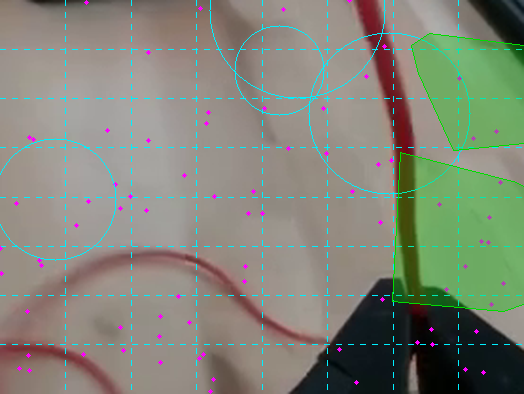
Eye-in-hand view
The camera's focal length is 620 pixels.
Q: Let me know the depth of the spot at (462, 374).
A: 71 mm
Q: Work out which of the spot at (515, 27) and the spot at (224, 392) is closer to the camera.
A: the spot at (224, 392)
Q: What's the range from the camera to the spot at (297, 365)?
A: 204 mm
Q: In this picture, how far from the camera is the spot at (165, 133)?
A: 279 mm
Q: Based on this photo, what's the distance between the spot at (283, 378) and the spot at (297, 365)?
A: 7 mm
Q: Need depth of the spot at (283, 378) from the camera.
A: 200 mm
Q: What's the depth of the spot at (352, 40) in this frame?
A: 360 mm
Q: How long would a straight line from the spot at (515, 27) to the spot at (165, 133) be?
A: 246 mm
